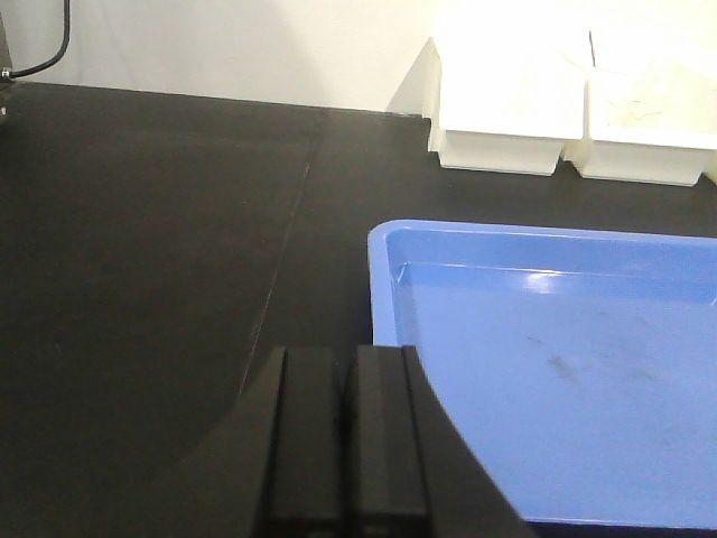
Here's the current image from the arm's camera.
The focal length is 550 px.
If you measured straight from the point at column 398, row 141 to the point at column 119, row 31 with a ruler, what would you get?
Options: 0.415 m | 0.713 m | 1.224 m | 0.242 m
0.415 m

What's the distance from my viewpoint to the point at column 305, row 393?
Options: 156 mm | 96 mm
96 mm

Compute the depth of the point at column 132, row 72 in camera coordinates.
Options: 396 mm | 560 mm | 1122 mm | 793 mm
793 mm

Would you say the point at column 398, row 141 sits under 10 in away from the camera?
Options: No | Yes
No

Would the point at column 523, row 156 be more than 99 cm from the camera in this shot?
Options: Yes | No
No

